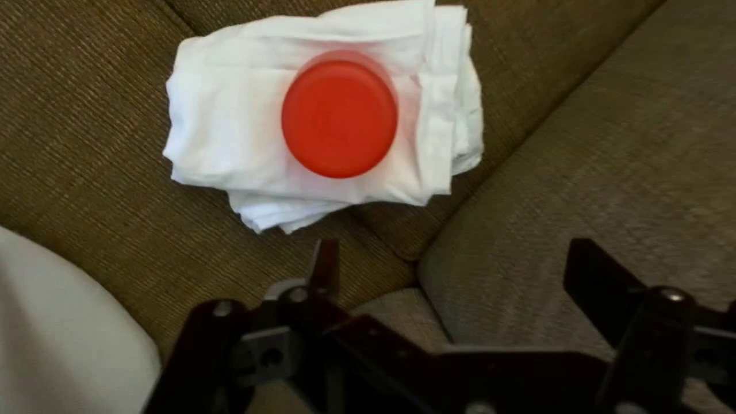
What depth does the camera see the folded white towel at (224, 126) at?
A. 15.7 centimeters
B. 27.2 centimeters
B
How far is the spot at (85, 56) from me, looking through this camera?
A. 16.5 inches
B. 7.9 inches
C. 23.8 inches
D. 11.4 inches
D
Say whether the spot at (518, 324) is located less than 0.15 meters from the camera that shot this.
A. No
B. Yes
A
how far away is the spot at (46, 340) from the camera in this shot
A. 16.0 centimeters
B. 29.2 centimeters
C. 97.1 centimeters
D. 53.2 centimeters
B
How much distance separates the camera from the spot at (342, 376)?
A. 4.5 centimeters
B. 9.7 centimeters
B
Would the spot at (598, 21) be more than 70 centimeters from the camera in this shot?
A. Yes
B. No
B
